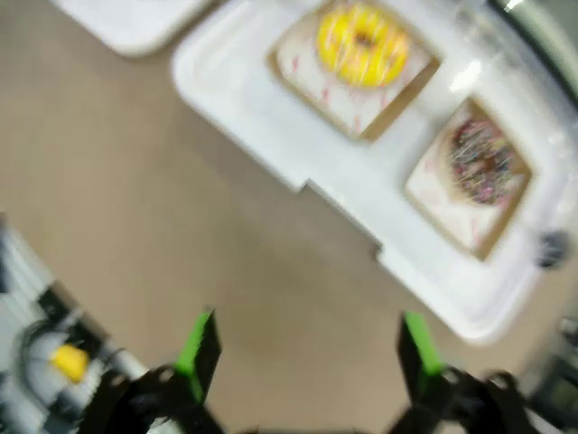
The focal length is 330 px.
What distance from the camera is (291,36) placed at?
308 mm

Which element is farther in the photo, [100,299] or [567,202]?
[567,202]

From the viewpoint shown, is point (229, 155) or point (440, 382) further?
point (229, 155)

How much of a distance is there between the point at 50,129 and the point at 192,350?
0.347 meters

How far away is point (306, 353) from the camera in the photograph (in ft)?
1.102

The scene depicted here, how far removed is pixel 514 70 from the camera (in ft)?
1.069

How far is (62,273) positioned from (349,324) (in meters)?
0.326

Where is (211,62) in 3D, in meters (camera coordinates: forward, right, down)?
(0.301, -0.080, -0.165)

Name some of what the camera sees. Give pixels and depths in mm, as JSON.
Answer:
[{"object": "chocolate sprinkle donut", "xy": [480, 162], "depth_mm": 305}, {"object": "yellow-iced donut", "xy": [363, 43], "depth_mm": 288}]

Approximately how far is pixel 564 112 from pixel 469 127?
0.214 meters

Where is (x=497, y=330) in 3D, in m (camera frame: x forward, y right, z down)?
(0.350, 0.266, 0.135)

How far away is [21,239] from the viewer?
0.982ft

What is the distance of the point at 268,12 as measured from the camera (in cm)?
30.5

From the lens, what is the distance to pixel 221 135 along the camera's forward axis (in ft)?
1.039

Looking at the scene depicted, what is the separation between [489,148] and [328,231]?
0.199m

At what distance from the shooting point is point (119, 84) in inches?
11.96

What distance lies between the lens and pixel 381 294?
0.340m
